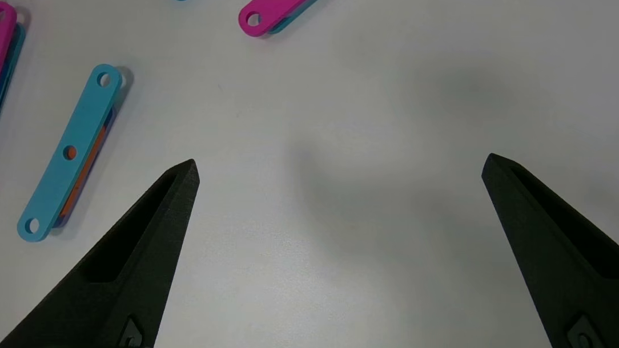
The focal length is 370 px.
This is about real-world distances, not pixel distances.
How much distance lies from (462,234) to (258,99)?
14.1 cm

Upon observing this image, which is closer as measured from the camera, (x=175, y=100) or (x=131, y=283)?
(x=131, y=283)

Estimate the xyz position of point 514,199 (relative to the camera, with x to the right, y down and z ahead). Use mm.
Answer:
(57, 7, 101)

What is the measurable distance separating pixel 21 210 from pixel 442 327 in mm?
271

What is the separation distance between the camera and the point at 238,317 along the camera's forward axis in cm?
21.4

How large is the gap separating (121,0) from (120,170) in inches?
4.46

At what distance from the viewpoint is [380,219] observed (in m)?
0.209

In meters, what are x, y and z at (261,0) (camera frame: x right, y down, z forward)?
(-0.028, -0.101, 0.220)

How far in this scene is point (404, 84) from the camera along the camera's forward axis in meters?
0.216

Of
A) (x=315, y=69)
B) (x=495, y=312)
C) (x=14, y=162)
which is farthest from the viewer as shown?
(x=14, y=162)

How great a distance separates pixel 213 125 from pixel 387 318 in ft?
0.499

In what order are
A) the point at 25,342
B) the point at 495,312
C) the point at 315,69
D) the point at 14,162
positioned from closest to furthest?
the point at 25,342
the point at 495,312
the point at 315,69
the point at 14,162

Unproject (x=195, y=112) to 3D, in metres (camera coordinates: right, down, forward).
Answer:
(-0.071, -0.038, 0.232)

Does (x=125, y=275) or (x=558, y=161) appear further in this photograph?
(x=558, y=161)

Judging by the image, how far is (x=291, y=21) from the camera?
0.756 ft

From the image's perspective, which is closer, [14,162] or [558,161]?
[558,161]

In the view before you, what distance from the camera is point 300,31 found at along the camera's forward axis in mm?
229

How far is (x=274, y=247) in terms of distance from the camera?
0.215 metres

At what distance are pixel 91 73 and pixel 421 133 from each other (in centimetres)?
20.3

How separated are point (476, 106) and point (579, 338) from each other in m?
0.156

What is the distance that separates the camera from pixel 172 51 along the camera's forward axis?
23.9 centimetres

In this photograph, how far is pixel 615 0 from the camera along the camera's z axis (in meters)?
0.205

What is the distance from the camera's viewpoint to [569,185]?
0.197 meters
